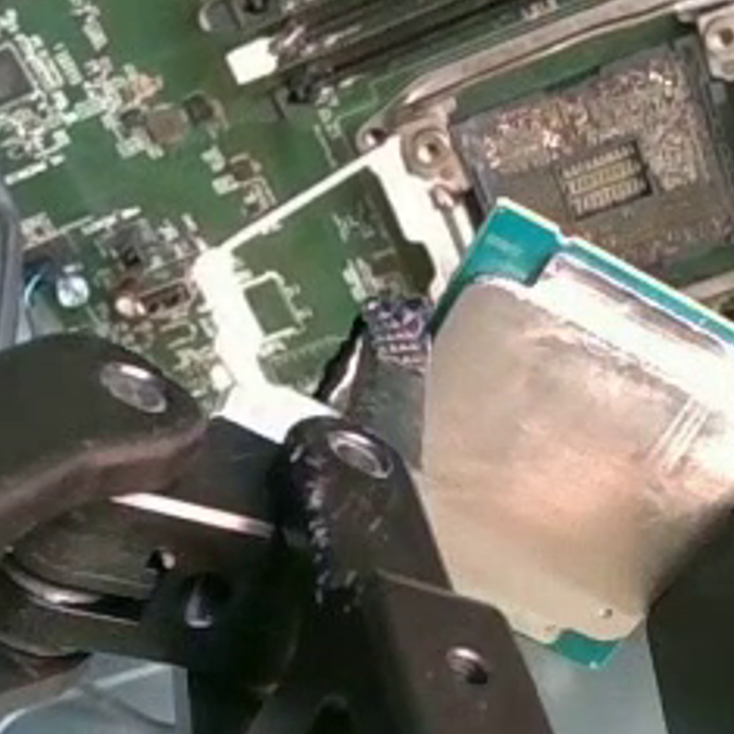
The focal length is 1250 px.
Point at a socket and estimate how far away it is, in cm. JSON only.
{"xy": [582, 138], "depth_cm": 28.4}
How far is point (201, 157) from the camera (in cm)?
29.3
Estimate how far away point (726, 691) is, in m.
0.136
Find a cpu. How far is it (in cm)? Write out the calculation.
Pixel: (588, 460)
Edges: (425, 361), (707, 522)
Size in pixels = sqrt((707 - 425)**2 + (522 - 361)**2) = 325 px
Actual size ~ 3.9 cm
Distance = focal length * actual size / size in pixels = 1250 * 3.9 / 325 = 15.0 cm
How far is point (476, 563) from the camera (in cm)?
15.5
